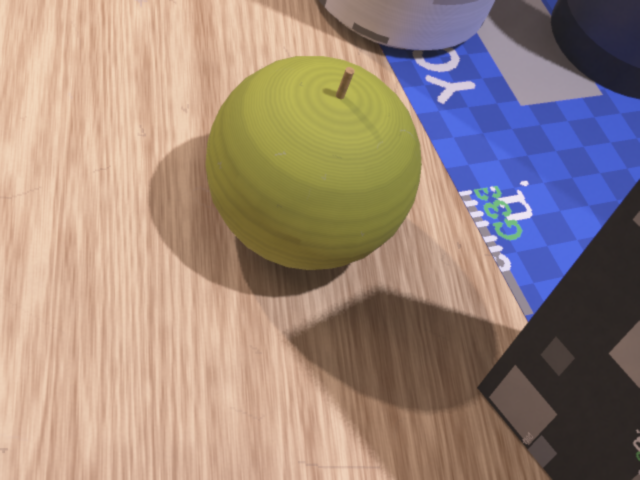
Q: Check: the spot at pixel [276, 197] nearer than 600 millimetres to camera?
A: Yes
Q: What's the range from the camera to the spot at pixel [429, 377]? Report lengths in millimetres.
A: 326
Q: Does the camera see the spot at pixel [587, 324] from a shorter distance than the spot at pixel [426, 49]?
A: Yes
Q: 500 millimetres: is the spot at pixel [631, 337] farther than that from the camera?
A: No
